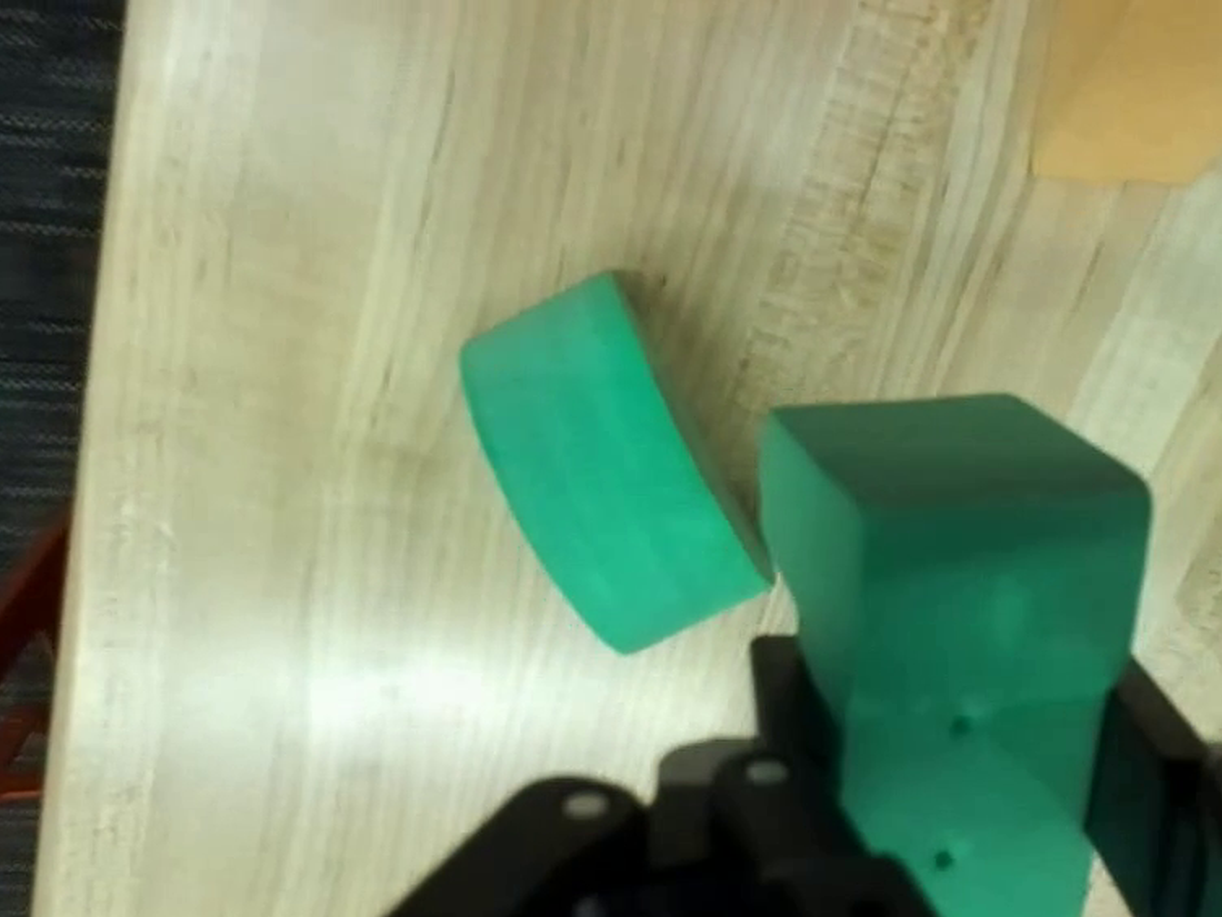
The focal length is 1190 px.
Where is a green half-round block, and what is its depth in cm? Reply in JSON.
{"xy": [616, 464], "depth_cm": 23.1}
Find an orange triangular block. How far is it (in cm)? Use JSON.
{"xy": [1161, 90], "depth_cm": 22.8}
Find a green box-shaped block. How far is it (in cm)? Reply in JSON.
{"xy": [990, 568], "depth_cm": 13.6}
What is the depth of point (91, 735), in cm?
28.8
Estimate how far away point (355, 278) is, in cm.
24.8
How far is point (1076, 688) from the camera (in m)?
0.146
